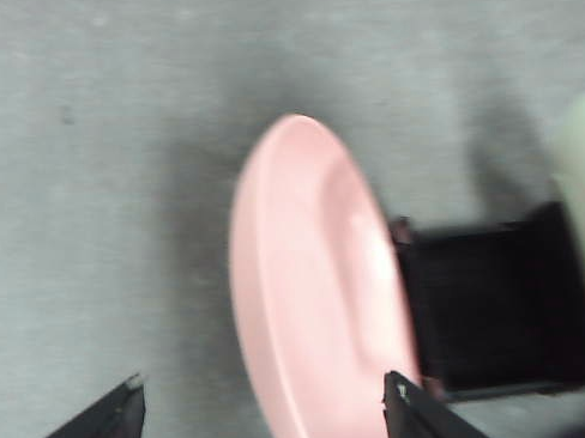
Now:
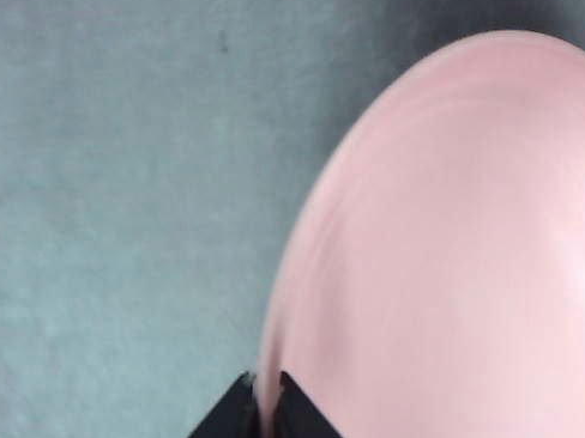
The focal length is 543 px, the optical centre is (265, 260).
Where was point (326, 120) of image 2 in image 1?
[172, 192]
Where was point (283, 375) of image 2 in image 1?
on the gripper
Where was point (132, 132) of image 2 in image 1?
out of view
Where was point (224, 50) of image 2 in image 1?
[69, 123]
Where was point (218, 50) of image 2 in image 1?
[63, 123]
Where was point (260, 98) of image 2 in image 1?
[106, 169]
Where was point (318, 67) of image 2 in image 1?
[163, 145]
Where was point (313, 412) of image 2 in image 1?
on the gripper
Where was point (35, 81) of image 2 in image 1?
out of view
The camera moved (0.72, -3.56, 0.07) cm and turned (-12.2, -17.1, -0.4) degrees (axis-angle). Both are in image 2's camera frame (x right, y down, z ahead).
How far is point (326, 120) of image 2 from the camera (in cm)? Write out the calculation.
In image 1: (172, 192)
Lens distortion: small
Without the rotation = (172, 192) rotated by (12.2, 17.1, 0.4) degrees = (336, 69)
Parallax in y = 69 − 120 = -51 px
Pixels from centre = 69 − 260 = -191 px
Depth = (focal length × move down − pixels from centre × move ahead) ÷ parallax = (543 × (-3.56) − (-191) × 0.07) ÷ (-51) = (-1933.08 − (-13.37)) ÷ (-51) = -1919.71 ÷ (-51) = 37.6 cm
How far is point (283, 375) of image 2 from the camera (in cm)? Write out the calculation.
In image 1: it moves with the camera, so can't triangulate
Depth by eye ≈ 11.8 cm
